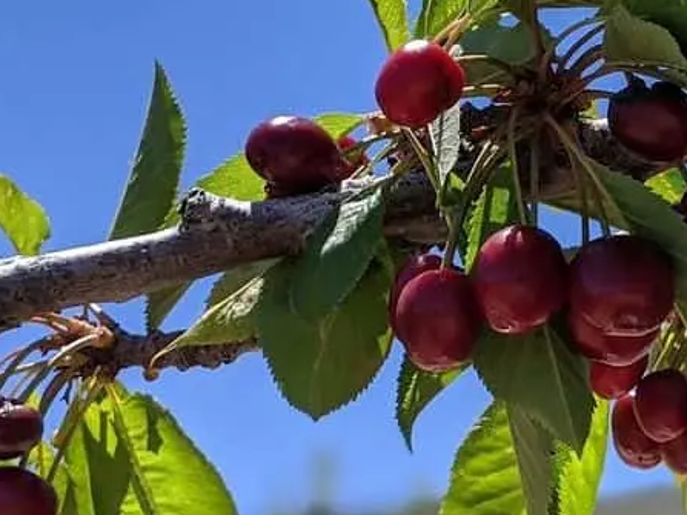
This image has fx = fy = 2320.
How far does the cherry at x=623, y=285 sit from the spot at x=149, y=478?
27 centimeters
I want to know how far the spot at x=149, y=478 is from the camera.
70 centimeters
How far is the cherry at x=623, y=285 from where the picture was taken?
49 centimeters
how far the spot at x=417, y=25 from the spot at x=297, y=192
5 centimeters
